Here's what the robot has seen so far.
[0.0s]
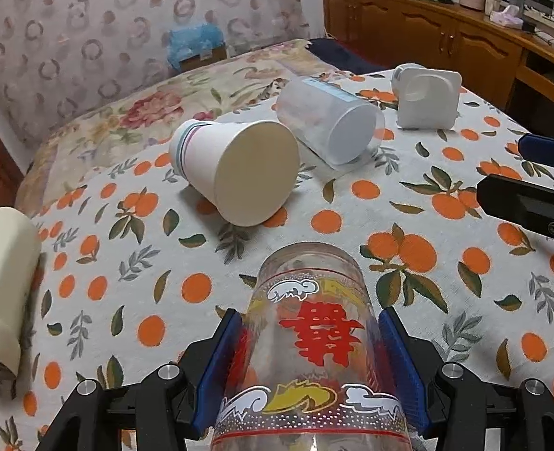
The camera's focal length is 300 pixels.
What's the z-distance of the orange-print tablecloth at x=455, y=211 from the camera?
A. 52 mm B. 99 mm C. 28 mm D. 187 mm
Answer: D
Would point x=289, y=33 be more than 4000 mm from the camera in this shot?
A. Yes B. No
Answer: B
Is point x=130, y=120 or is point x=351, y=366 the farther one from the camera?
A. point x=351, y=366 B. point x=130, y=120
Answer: B
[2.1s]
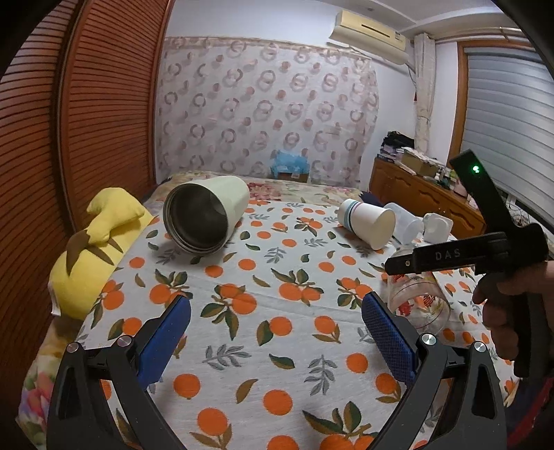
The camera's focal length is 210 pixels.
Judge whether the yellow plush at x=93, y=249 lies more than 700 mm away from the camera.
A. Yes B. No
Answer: B
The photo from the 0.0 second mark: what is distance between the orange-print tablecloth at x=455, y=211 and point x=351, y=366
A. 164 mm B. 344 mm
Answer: A
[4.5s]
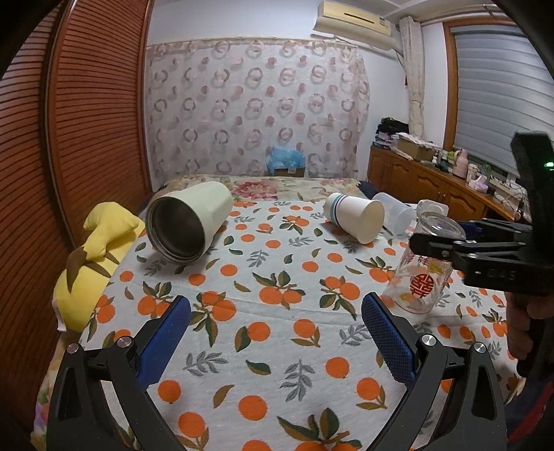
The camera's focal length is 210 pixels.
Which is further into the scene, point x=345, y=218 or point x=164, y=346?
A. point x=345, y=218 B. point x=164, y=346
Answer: A
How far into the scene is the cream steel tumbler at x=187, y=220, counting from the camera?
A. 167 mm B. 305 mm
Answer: B
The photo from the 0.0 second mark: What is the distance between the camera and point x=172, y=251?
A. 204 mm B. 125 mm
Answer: A
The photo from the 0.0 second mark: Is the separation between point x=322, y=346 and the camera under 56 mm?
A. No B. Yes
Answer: A
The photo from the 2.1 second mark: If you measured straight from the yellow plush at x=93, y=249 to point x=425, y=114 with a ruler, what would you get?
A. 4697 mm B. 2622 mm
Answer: B
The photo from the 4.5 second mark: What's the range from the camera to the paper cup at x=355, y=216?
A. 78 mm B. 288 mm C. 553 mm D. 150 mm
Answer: B
